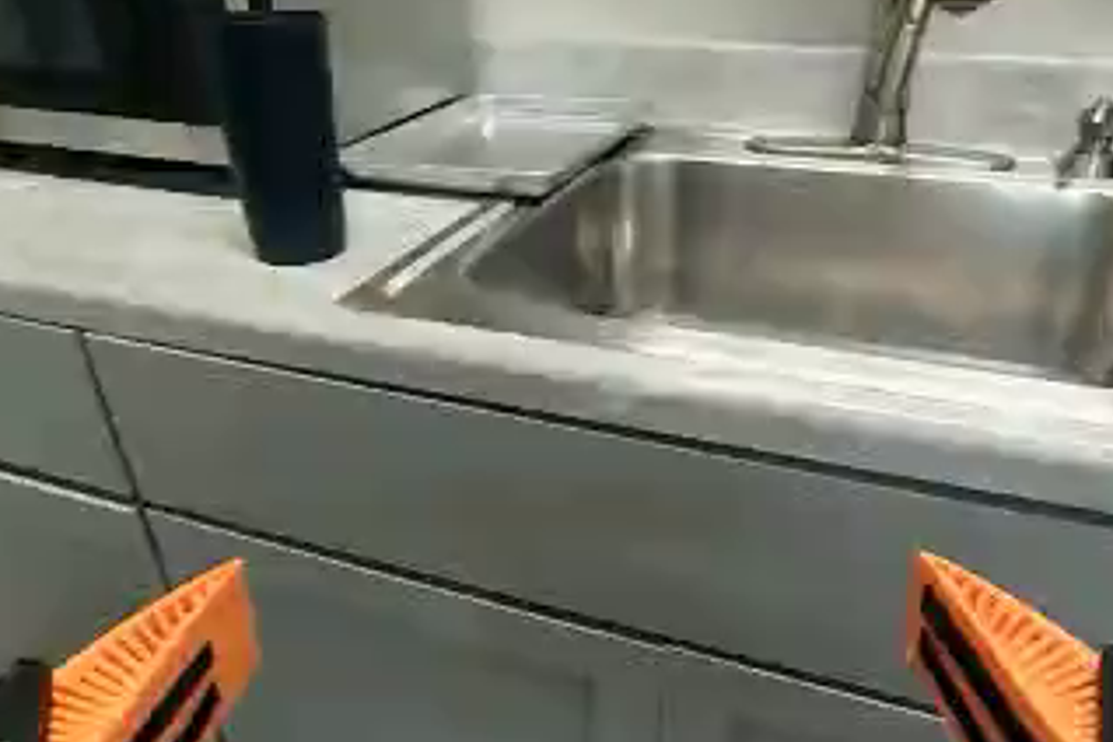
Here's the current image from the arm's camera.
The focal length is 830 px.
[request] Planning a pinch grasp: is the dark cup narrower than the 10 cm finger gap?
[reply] yes
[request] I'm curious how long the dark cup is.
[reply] It's about 16.6 cm long.
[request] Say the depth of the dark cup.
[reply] Approximately 54.0 cm.
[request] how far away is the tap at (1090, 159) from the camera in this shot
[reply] It's 78.2 cm away.
